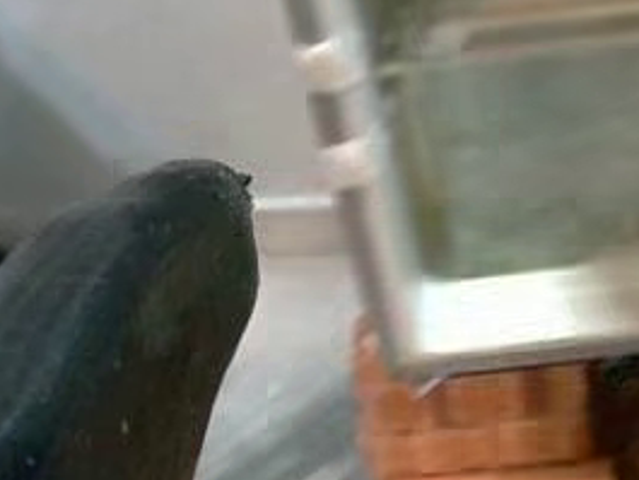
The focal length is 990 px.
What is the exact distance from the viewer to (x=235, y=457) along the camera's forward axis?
3.436 feet

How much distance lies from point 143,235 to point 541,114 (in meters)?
0.686

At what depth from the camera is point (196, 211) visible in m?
0.089

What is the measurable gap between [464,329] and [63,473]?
743 mm

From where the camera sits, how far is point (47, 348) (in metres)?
0.070

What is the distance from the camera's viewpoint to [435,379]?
807 millimetres

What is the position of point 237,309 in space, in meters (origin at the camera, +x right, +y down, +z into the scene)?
(-0.008, 0.007, 0.104)

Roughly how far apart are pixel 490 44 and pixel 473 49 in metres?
0.013

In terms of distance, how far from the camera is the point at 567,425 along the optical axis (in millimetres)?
841

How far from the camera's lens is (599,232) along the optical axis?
2.626 ft

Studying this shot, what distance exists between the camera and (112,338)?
7.2cm

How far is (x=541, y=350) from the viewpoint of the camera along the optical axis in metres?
0.775

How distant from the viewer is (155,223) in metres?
0.083

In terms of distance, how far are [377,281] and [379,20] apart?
0.628 ft

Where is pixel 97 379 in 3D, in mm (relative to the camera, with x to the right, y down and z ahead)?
(-14, 9, 70)

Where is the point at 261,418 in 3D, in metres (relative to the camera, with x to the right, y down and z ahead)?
(-0.056, 0.185, 1.078)
